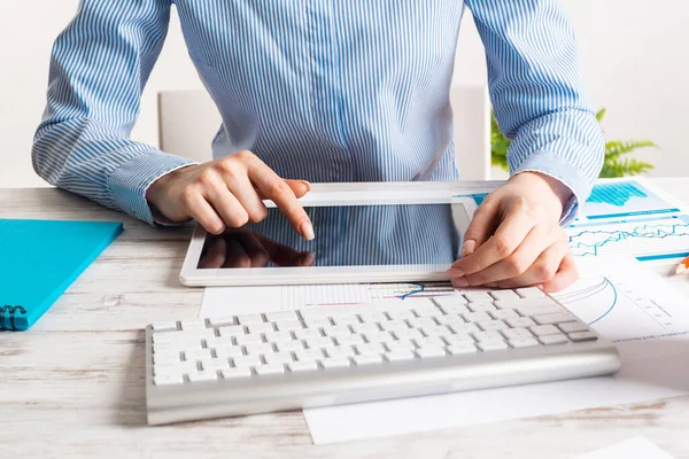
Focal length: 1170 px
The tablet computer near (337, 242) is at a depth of 88.4 centimeters.
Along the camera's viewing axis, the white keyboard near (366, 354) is 68.4 centimeters out.
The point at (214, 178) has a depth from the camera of 90.4 centimeters.
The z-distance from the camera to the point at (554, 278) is 81.9 centimeters.
